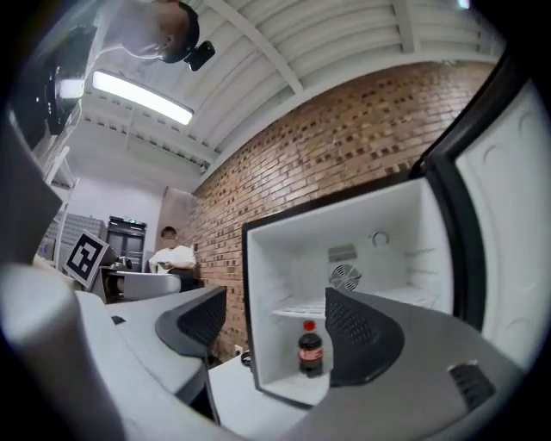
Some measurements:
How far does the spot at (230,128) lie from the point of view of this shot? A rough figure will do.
About 65 inches.

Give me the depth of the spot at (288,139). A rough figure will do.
About 40 inches.

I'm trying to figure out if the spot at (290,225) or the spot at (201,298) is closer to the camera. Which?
The spot at (201,298).

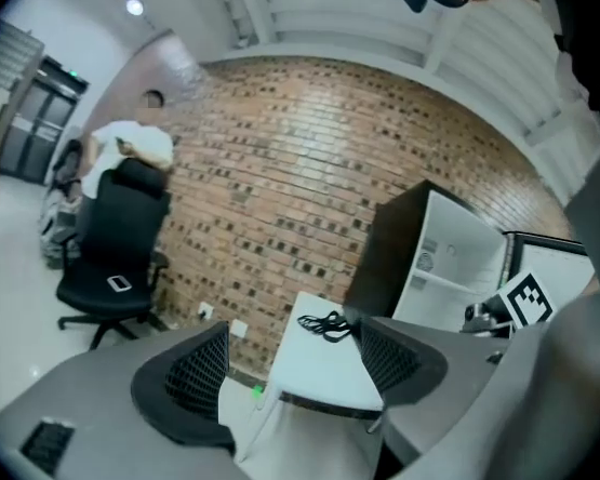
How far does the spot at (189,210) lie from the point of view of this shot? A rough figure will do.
About 38 inches.

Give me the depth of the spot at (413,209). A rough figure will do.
About 15 inches.

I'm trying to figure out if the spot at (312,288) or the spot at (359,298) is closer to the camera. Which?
The spot at (359,298).

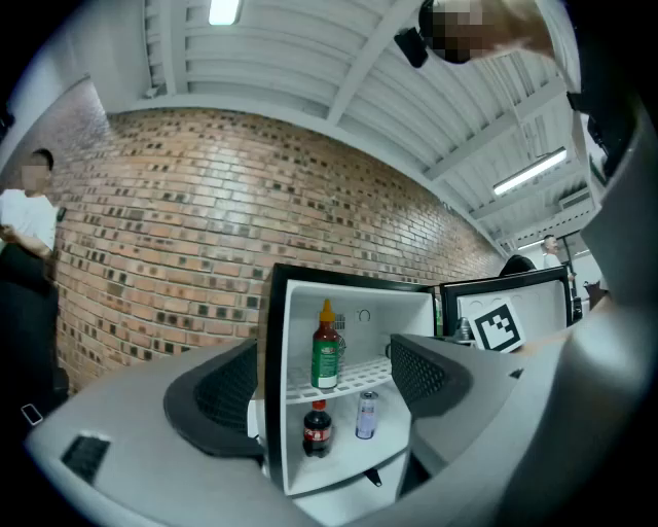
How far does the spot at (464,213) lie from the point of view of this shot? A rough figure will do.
About 84 inches.

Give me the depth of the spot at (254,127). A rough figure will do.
About 34 inches.

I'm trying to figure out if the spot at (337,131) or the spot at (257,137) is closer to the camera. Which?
The spot at (257,137).

